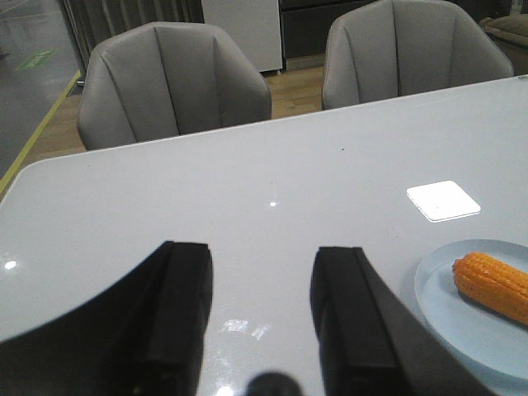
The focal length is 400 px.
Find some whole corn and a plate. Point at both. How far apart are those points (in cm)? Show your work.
Whole corn: at (487, 280), depth ~ 42.4 cm
Plate: at (481, 334), depth ~ 41.0 cm
Offset across the image ~ 5.3 cm
Depth offset = 42.4 - 41.0 = 1.4 cm
Straight-line distance = sqrt(offset across the image**2 + depth offset**2) = sqrt(5.3**2 + 1.4**2) = 5.5 cm
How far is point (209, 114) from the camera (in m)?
1.120
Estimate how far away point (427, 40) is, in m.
1.048
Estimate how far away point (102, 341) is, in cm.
6.9
